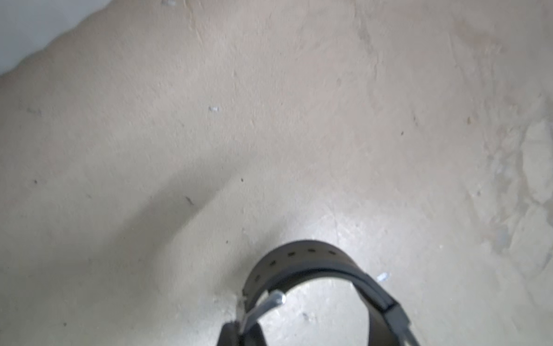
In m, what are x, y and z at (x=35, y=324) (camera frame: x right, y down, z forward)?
(-0.104, 0.061, 0.126)

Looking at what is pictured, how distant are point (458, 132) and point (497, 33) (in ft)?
0.20

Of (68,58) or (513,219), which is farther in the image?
(513,219)

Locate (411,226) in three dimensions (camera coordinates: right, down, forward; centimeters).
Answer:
(6.9, 2.6, 17.4)

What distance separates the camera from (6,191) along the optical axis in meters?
0.12

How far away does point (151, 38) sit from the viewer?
13.8 cm

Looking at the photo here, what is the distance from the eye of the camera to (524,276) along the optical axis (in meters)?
0.19

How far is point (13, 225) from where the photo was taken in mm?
123

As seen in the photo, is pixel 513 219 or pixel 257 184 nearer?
pixel 257 184

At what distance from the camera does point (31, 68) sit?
12.5 centimetres

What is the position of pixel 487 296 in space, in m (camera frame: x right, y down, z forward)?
(0.112, 0.062, 0.186)

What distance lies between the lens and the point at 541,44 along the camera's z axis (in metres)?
0.20

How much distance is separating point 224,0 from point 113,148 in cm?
8.5

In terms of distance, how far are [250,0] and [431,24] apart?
3.96 inches

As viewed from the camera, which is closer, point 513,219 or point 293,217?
point 293,217

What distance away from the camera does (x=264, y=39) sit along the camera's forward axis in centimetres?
15.3

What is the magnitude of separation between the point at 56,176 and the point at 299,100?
0.12m

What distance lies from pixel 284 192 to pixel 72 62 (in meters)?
0.11

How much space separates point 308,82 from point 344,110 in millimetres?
23

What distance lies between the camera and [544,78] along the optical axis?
197mm

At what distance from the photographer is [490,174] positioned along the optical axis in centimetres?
18.7
